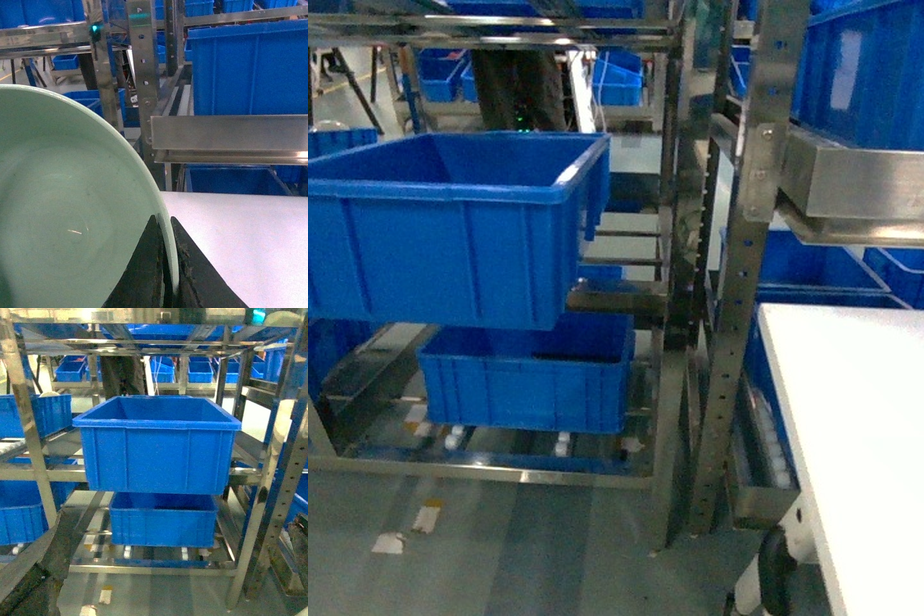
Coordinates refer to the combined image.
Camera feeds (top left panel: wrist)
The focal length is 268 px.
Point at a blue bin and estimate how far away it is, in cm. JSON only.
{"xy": [266, 68], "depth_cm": 46.0}
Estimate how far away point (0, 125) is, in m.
0.106
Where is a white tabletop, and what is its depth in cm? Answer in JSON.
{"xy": [266, 251], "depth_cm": 47.1}
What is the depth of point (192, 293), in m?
0.066
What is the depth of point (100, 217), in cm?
12.3
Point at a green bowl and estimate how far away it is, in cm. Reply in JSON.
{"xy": [35, 211], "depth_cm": 13.0}
